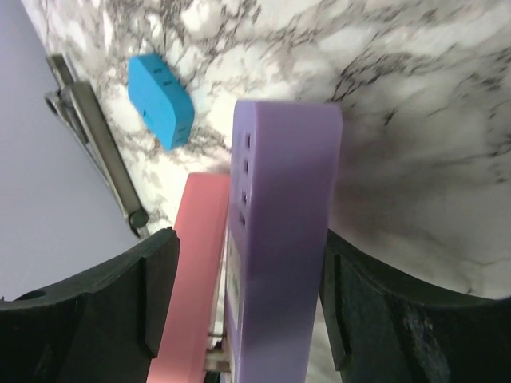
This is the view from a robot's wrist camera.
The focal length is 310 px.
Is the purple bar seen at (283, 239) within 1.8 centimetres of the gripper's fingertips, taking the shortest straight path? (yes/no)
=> No.
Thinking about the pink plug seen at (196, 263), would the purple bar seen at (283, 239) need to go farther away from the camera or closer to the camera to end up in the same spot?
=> Farther.
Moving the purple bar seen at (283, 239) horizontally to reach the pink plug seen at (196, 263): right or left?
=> Left.
